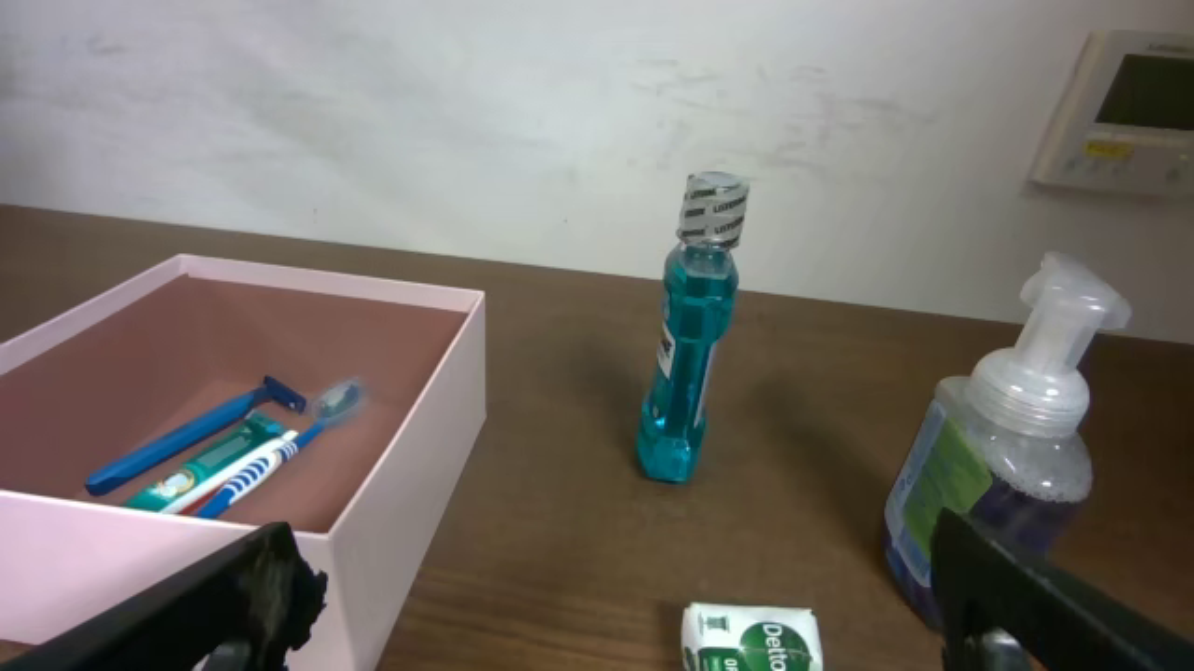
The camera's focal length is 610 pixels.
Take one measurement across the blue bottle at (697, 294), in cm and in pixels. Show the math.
Physical size ≈ 17.6 cm
Edges: (668, 479), (717, 172)
Size in the image = sqrt((717 - 668)^2 + (479 - 172)^2) = 311 px
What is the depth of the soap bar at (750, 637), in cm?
24.0
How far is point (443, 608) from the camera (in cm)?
27.5
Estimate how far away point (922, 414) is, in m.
0.452
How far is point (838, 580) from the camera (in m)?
0.308
